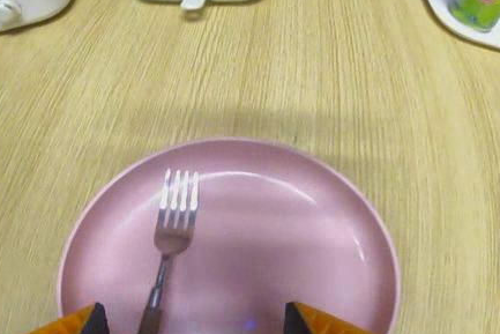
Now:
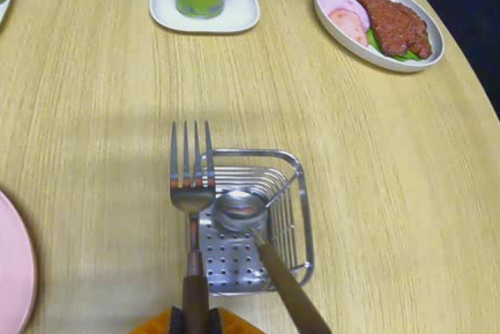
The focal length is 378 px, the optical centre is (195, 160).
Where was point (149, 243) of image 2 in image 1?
[481, 257]
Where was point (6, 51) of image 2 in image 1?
[280, 17]
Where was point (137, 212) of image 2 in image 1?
[470, 222]
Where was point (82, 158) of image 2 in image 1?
[410, 154]
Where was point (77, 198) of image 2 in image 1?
[411, 199]
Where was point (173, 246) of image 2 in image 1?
out of view
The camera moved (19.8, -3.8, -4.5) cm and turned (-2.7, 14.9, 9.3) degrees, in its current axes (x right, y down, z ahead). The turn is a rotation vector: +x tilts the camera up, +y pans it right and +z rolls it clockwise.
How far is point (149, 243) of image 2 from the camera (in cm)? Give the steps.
Match in image 1: (481, 257)
Lens distortion: too large to triangulate
Depth by eye: about 30.9 cm
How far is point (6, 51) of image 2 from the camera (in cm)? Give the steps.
Match in image 1: (280, 17)
Lens distortion: too large to triangulate
Depth by eye: about 41.0 cm
